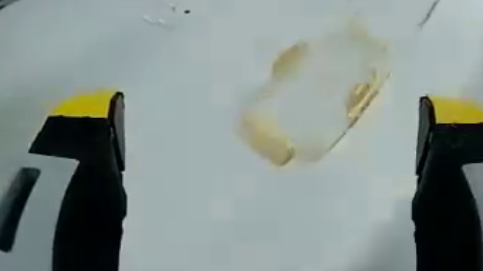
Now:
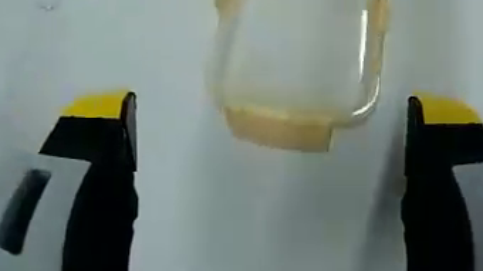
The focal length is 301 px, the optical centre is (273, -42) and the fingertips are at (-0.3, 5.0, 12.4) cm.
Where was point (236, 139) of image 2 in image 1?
[249, 150]
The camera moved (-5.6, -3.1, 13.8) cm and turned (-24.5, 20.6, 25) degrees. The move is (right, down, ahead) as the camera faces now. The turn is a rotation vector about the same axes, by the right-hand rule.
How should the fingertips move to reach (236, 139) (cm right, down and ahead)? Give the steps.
In image 1: (249, 150)
Lens distortion: large, but it has little effect on this depth
Without the rotation = (249, 150) rotated by (24.5, -20.6, -25) degrees = (199, 23)
Disparity in y = 23 - 139 = -116 px
Pixels from centre = 23 - (-42) = 65 px
Depth = (focal length * move down - pixels from centre * move ahead) / disparity = (301 * (-3.1) - 65 * 13.8) / (-116) = (-933.1 - 897) / (-116) = -1830.1 / (-116) = 15.8 cm
Right of the camera ≈ -2.2 cm
Down from the camera ≈ 11.1 cm
Offset = (right, down, depth) - fingertips = (-2.2, 11.1, 15.8) - (-0.3, 5.0, 12.4) = (-1.9, 6.1, 3.4) cm
Would the fingertips close on that exact spot? no
